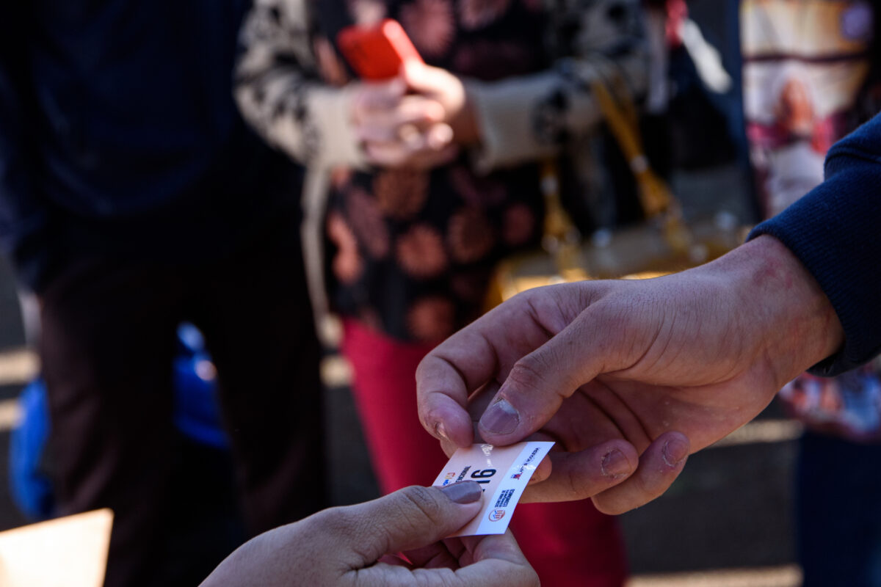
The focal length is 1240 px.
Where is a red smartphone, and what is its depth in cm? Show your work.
Position in the image: (377, 49)
Opposite edges: (336, 43), (418, 53)
Size in the image = √((418 − 336)² + (53 − 43)²) = 83 px
True size ≈ 9.5 cm
Depth = focal length × true size / size in the image = 1240 × 9.5 / 83 = 141.9 cm
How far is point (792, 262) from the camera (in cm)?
108.6
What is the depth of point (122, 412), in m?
1.693
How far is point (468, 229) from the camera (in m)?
1.490
